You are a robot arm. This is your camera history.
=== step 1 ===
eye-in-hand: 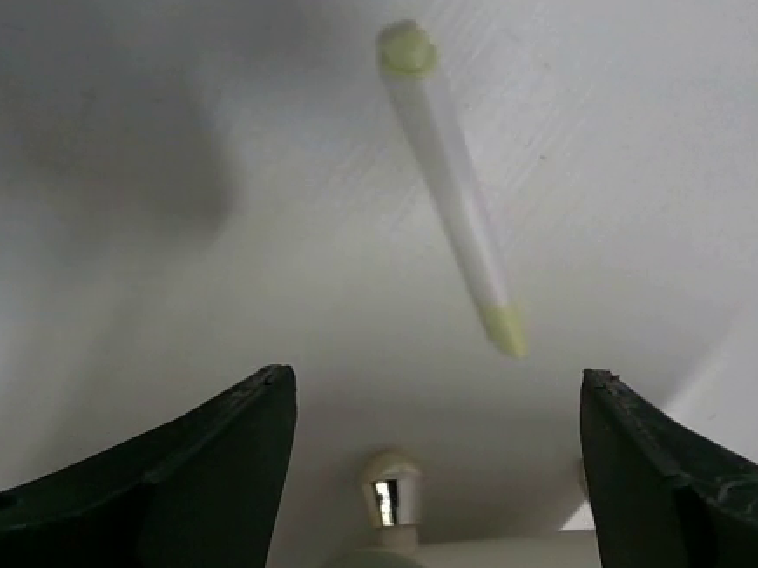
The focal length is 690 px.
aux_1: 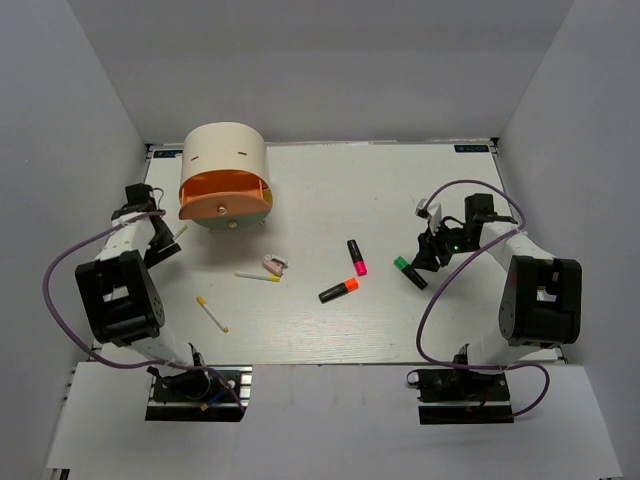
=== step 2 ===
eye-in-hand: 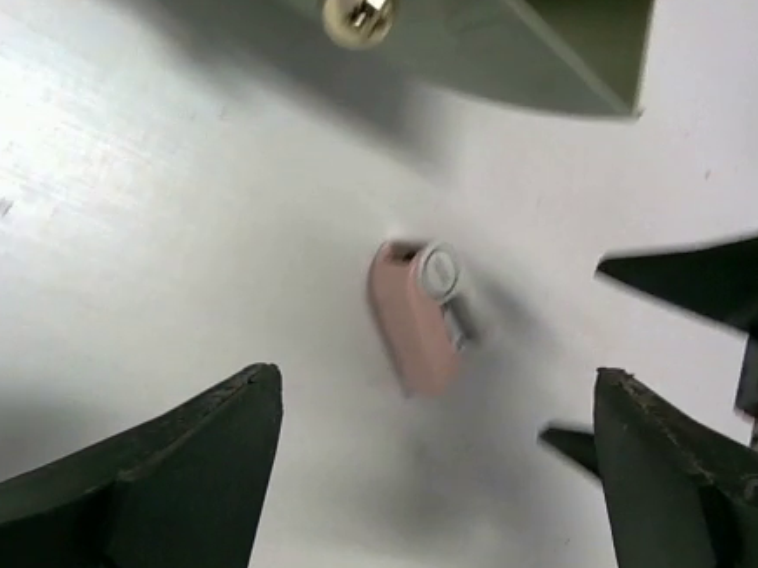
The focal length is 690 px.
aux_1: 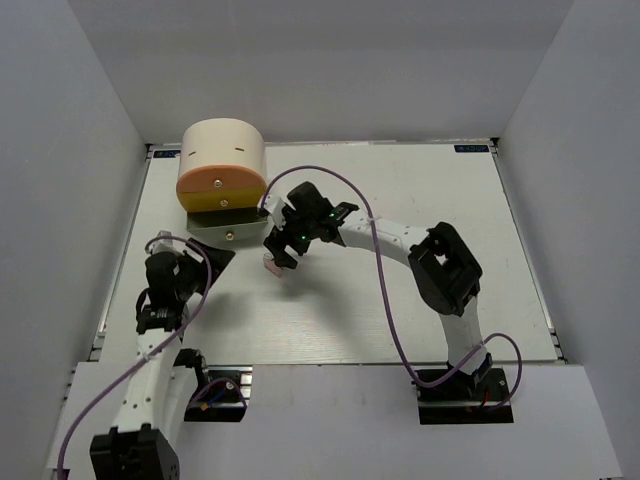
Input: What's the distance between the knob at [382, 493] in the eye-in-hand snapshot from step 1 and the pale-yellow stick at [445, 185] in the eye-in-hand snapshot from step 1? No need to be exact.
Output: Roughly 12 cm in a straight line.
